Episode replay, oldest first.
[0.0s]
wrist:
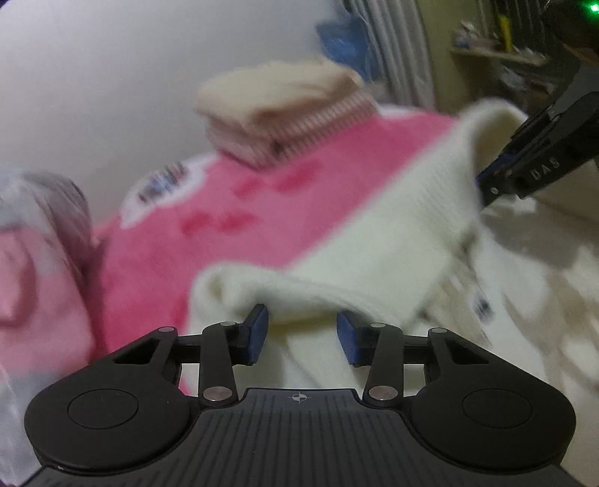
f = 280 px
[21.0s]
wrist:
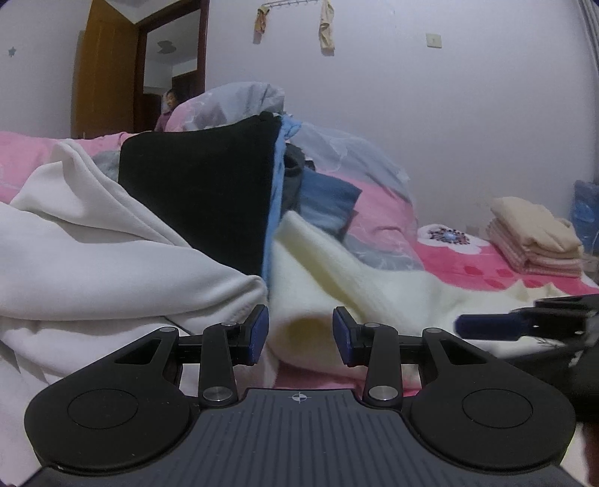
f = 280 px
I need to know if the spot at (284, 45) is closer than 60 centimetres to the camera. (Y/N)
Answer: N
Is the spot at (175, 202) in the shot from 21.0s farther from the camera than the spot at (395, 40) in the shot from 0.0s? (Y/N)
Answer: N
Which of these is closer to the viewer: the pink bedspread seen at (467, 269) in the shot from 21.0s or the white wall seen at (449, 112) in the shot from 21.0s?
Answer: pink bedspread
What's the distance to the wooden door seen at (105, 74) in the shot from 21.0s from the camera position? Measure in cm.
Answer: 138.2
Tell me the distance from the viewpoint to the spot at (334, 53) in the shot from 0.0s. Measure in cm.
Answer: 116.3
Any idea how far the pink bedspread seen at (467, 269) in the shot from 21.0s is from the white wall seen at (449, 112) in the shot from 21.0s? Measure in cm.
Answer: 110.2
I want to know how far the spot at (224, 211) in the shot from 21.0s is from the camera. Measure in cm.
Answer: 21.4
